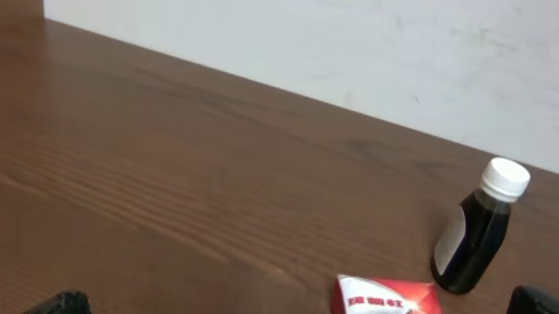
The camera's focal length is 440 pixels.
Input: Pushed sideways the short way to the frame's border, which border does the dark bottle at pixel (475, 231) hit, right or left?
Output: right
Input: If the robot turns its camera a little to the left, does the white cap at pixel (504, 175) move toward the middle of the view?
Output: no
